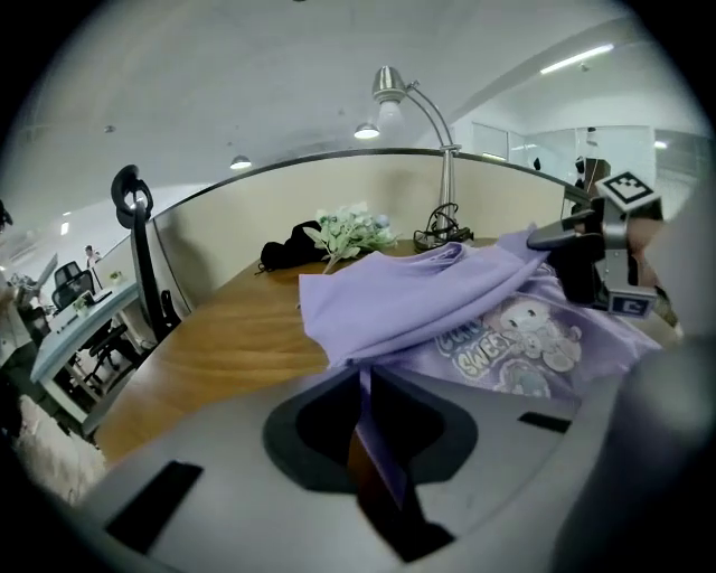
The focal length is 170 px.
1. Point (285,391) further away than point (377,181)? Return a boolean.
False
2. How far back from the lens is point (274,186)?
43.0cm.
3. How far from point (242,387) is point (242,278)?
30.8cm.
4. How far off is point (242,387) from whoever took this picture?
12.1cm.
